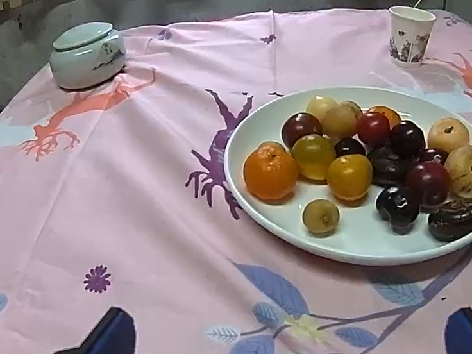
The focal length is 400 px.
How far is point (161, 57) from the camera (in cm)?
62.4
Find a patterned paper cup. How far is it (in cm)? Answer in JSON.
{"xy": [409, 36], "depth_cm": 52.9}
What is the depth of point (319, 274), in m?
0.286
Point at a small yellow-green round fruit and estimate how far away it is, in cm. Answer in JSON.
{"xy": [321, 215], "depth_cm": 30.2}
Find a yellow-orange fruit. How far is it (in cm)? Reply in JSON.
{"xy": [348, 177], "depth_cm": 32.0}
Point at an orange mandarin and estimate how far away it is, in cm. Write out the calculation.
Pixel: (270, 174)
Edges: (252, 151), (289, 198)
Span in pixels = √((289 - 252)² + (198 - 151)²) = 60 px
Actual span ≈ 5.0 cm
Distance = focal length · actual span / span in pixels = 400 · 5.0 / 60 = 33.3 cm
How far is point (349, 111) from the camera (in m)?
0.365
